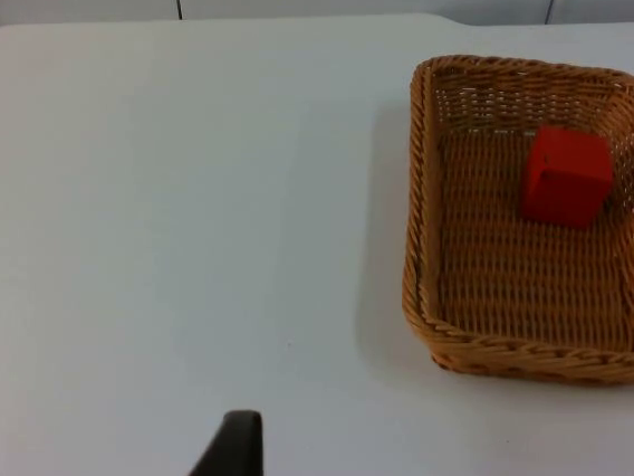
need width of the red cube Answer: 62 mm
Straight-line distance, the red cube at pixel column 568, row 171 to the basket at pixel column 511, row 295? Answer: 95 mm
